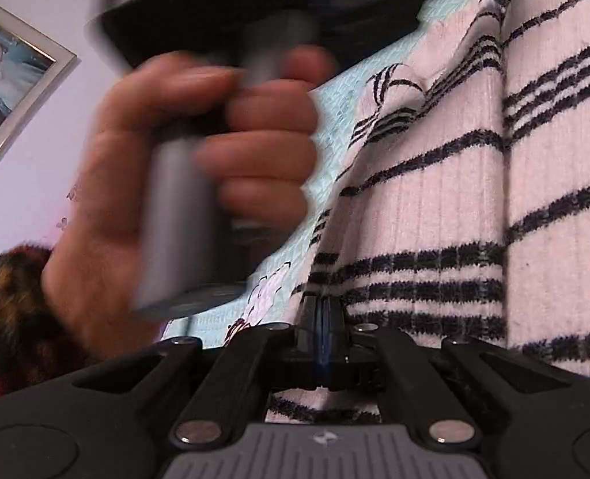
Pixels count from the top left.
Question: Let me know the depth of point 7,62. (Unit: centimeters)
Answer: Around 144.6 cm

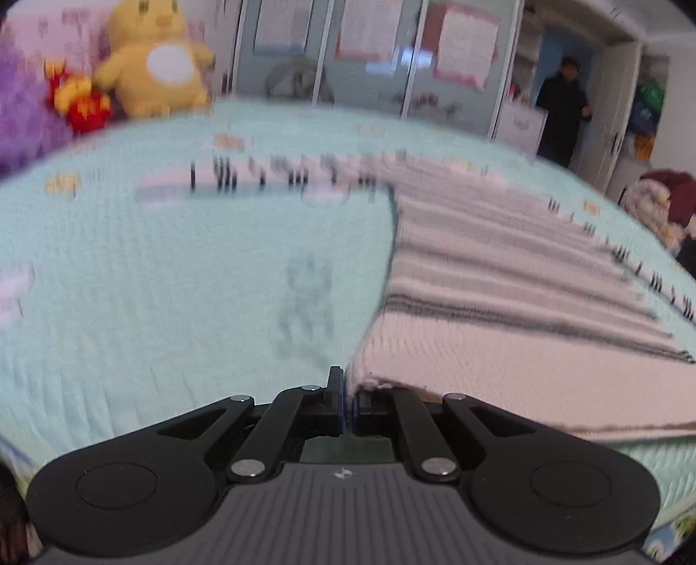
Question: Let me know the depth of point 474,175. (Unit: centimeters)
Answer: Around 62.8 cm

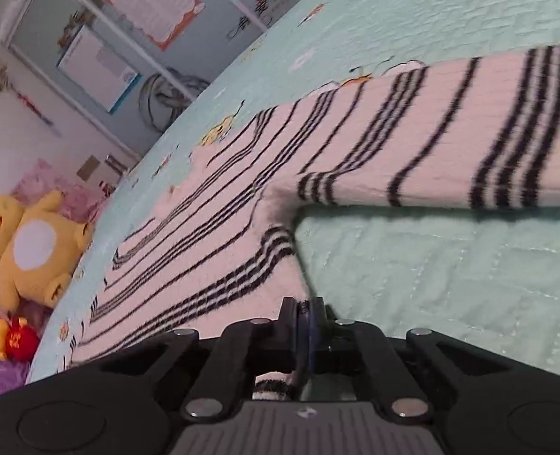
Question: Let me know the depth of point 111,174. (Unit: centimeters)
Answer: Around 215.5 cm

